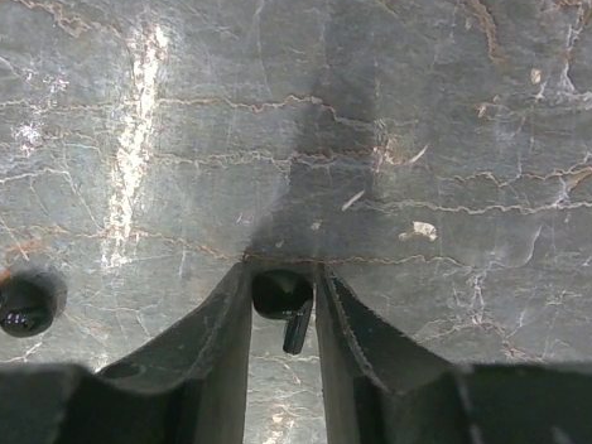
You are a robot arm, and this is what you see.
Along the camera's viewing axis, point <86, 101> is 13 centimetres out.
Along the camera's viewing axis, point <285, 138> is 14 centimetres out.
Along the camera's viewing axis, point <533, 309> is 16 centimetres out.
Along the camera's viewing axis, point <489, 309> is 16 centimetres out.
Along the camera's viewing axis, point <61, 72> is 13 centimetres out.
